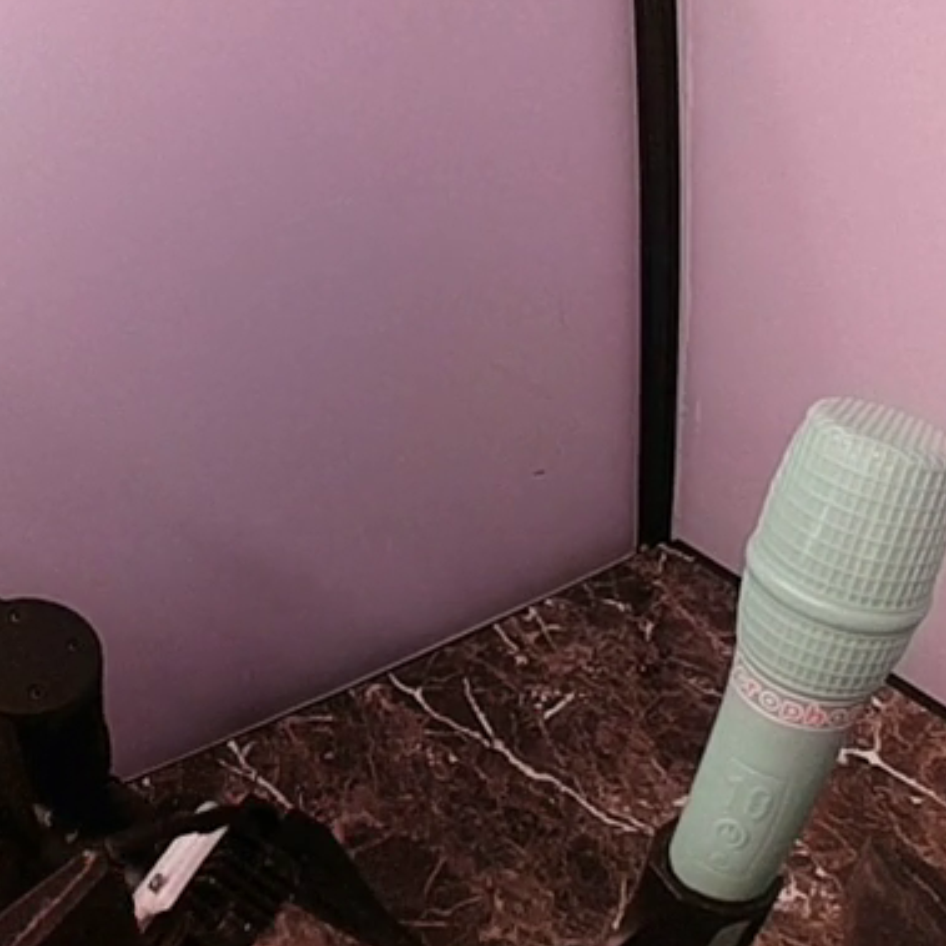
- Which would survive longer if the image were gradually cropped from the left: the black clip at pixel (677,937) or the mint-green plastic microphone?
- the mint-green plastic microphone
- If the image is covered over from the bottom upward, is the black clip hidden before the mint-green plastic microphone?
- yes
- To centre the black clip by trimming the frame, which side should I trim, left or right?
- left
- Turned upside down, would this picture show the mint-green plastic microphone on the gripper's left?
- yes
